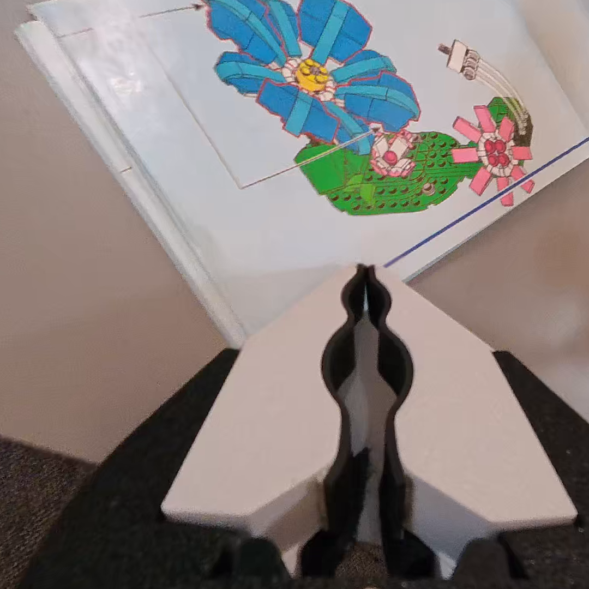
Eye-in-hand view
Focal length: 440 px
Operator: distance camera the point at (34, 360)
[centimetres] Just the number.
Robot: 12.9
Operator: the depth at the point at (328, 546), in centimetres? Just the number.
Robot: 13.3
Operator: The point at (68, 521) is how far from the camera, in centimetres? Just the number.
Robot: 6.8
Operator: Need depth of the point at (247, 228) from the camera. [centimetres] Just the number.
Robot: 14.8
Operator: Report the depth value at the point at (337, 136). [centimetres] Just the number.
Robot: 16.4
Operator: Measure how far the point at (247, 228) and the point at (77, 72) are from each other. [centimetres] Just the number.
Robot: 6.7
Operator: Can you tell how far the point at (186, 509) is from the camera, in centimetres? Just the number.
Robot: 6.7
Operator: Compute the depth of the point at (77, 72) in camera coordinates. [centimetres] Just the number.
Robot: 14.8
